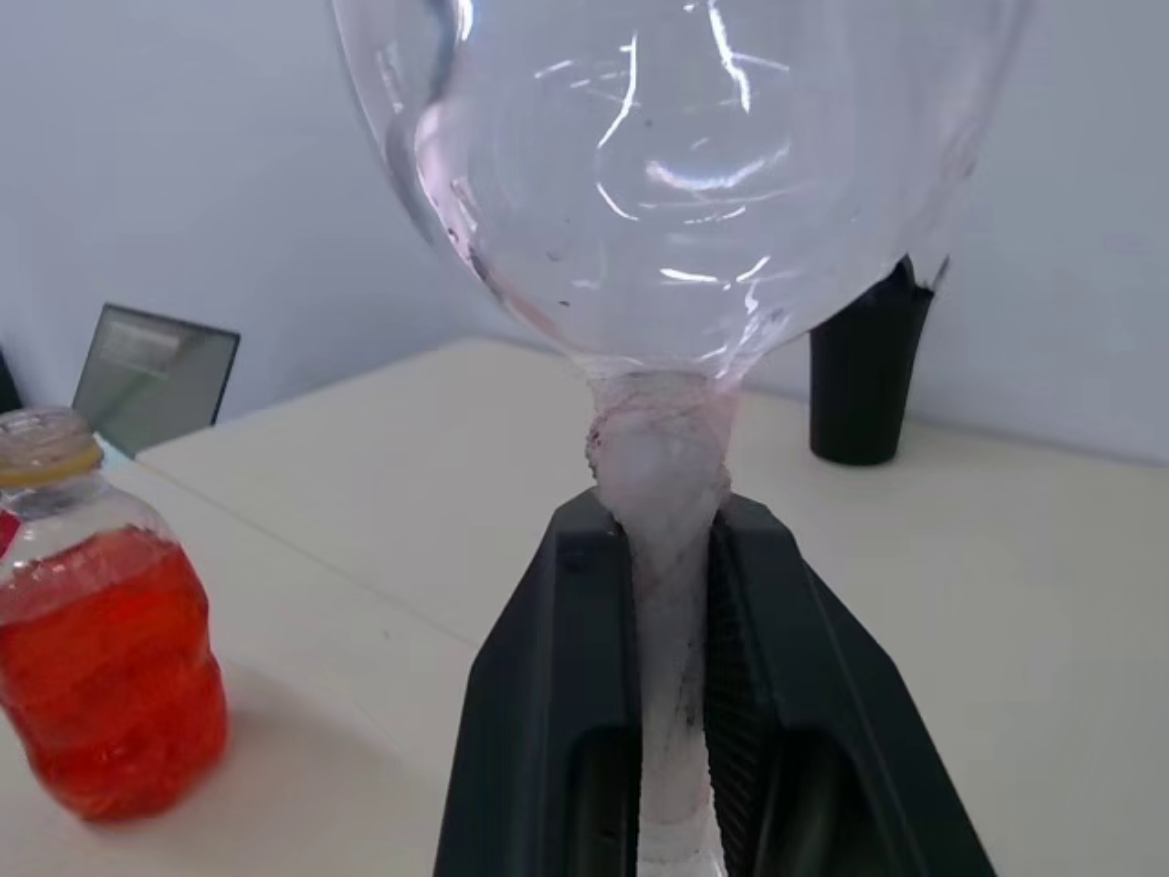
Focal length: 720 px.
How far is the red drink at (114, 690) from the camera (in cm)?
27.9
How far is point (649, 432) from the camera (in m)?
0.078
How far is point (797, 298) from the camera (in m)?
0.098
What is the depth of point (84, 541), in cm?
25.1
